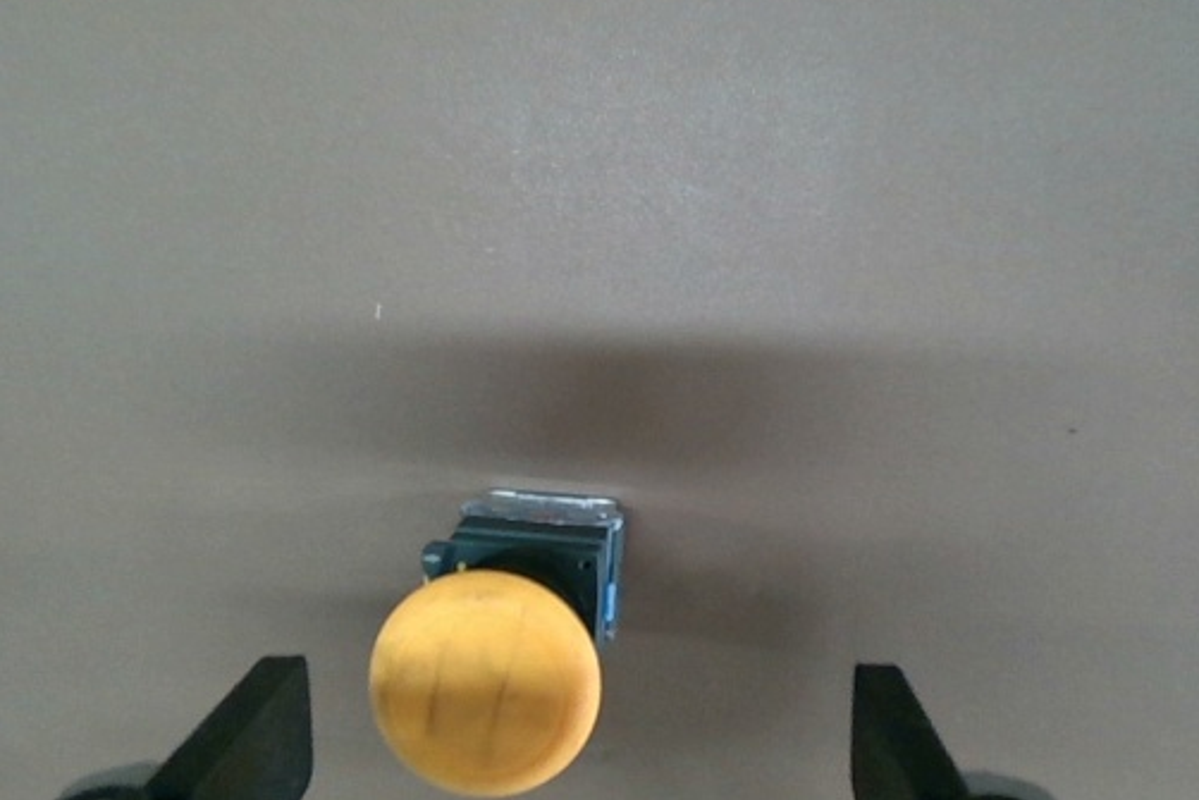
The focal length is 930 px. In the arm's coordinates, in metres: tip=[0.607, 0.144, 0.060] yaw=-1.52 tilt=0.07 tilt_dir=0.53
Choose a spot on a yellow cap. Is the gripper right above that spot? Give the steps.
Yellow cap: at (483, 681)
Going straight down, the gripper lands at: (590, 686)
Offset right in the picture ≈ -0.017 m
Offset up in the picture ≈ 0.006 m
Picture right, in the arm's axes = (cos(yaw), sin(yaw)) = (cos(-1.52), sin(-1.52)) = (0.051, -0.999)
Picture up, in the arm's axes = (-sin(yaw), cos(yaw)) = (0.999, 0.051)
Move = offset right × picture right + offset up × picture up = -0.017 × (0.051, -0.999) + 0.006 × (0.999, 0.051) = (0.005, 0.017) m
New position = tip + move = (0.607, 0.144) + (0.005, 0.017) = (0.612, 0.161) m
Length of the move = √(0.005² + 0.017²) = 0.018 m
Lined up (within 0.02 m)? 0.018 < 0.02, so yes
